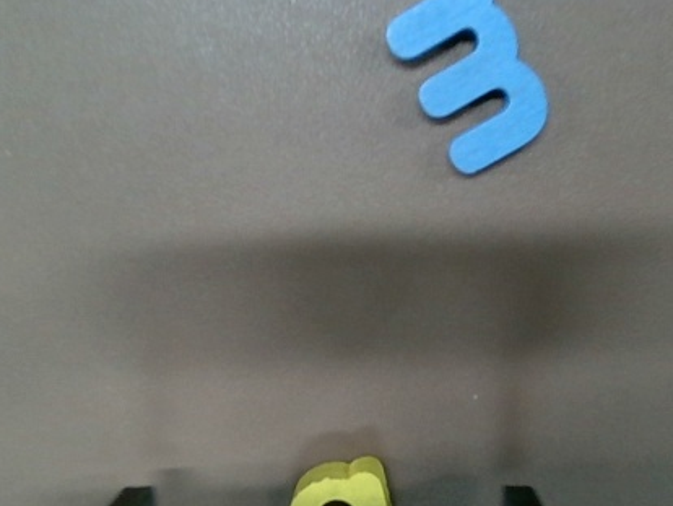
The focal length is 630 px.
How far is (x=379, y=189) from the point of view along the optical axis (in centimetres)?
14.1

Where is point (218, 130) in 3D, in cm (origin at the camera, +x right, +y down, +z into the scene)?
(-2.6, -2.7, 14.1)

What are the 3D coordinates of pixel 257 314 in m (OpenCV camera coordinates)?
(-0.018, 0.014, 0.148)

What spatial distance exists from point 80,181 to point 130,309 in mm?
31

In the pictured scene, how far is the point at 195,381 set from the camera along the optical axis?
6.00 inches

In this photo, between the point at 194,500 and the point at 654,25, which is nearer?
the point at 654,25

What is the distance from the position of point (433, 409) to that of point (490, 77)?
0.077m

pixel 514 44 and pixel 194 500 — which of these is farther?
pixel 194 500

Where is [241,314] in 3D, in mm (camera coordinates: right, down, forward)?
(-22, 14, 148)

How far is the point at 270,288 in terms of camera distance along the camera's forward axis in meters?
0.147

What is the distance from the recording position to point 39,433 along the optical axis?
6.21 inches

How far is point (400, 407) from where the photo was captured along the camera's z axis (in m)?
0.150

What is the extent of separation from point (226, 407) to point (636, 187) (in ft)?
0.354

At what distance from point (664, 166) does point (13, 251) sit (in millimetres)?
149

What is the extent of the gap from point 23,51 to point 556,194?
0.121 metres

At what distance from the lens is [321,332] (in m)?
0.148

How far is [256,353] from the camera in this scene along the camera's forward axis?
0.492ft

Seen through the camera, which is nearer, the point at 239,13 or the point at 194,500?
the point at 239,13

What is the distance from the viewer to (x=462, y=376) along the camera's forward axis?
0.148m

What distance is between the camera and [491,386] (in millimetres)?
148
